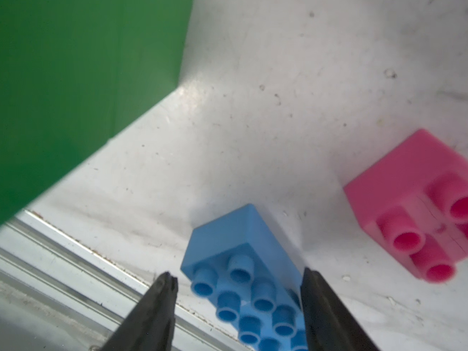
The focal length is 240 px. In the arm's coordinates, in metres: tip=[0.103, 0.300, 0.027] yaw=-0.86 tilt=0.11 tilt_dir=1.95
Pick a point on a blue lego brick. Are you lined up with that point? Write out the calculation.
Blue lego brick: at (240, 270)
Where the gripper would land: (240, 285)
Error right in the image: about 0.000 m
Error up in the image: about 0.013 m
Image right, in the arm's axes = (cos(yaw), sin(yaw)) = (cos(-0.86), sin(-0.86)) = (0.652, -0.758)
Image up, in the arm's axes = (-sin(yaw), cos(yaw)) = (0.758, 0.652)
Move = error right * image right + error up * image up = 0.000 * (0.652, -0.758) + 0.013 * (0.758, 0.652) = (0.010, 0.008) m
Target = tip + move = (0.103, 0.300) + (0.010, 0.008) = (0.113, 0.308) m
Length of the move = sqrt(0.010^2 + 0.008^2) = 0.013 m
Lined up (within 0.02 m)? 0.013 < 0.02, so yes
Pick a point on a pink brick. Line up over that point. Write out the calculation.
Pink brick: at (427, 207)
Where the gripper would land: (240, 285)
Error right in the image: about 0.053 m
Error up in the image: about 0.044 m
Image right, in the arm's axes = (cos(yaw), sin(yaw)) = (cos(-0.86), sin(-0.86)) = (0.652, -0.758)
Image up, in the arm's axes = (-sin(yaw), cos(yaw)) = (0.758, 0.652)
Move = error right * image right + error up * image up = 0.053 * (0.652, -0.758) + 0.044 * (0.758, 0.652) = (0.068, -0.011) m
Target = tip + move = (0.103, 0.300) + (0.068, -0.011) = (0.171, 0.289) m
Length of the move = sqrt(0.068^2 + (-0.011)^2) = 0.069 m
Already lined up (within 0.02 m)? 0.069 >= 0.02, so no
